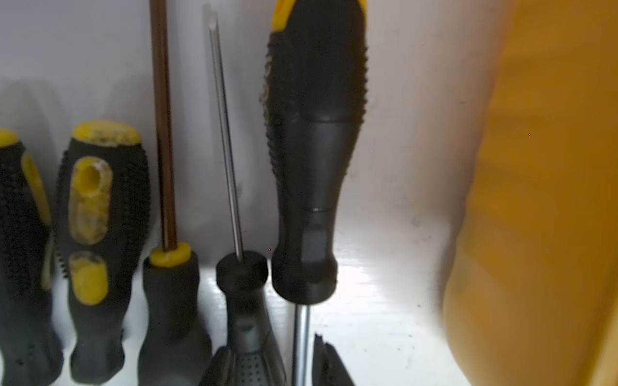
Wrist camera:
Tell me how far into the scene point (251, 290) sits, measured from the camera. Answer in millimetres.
about 109 mm
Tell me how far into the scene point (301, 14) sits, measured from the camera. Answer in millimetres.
about 80 mm
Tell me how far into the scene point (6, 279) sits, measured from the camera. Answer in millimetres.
about 85 mm
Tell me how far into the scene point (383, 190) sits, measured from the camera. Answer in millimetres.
about 124 mm
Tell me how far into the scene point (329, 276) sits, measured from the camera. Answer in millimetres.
about 107 mm
